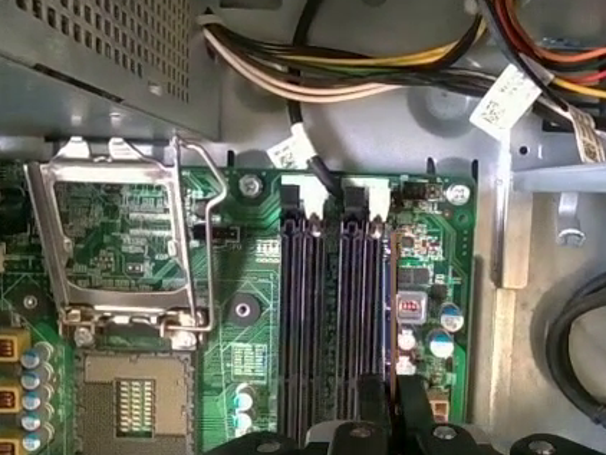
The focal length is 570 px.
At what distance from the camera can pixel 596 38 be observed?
17.7 centimetres

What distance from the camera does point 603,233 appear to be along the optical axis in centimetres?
20.5

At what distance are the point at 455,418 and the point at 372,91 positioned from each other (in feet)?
0.398

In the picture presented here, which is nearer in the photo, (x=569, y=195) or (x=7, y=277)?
(x=569, y=195)

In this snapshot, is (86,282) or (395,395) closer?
(395,395)

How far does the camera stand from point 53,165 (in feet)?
0.584

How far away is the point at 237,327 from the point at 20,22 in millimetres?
139

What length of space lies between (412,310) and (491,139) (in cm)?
6.9

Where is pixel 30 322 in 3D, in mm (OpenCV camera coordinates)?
(-96, 34, 208)

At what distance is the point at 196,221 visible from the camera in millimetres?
194

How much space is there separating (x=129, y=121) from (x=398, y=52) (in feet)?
0.341

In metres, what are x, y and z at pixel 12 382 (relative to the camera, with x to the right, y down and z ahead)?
(-0.101, 0.054, 0.204)

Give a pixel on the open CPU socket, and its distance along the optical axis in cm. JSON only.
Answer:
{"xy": [137, 405], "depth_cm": 20.7}

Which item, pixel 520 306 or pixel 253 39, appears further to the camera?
pixel 520 306

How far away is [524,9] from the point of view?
155mm

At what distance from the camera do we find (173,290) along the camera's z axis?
19.9 centimetres

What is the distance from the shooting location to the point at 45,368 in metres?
0.206

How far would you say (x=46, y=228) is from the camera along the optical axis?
18.7 cm
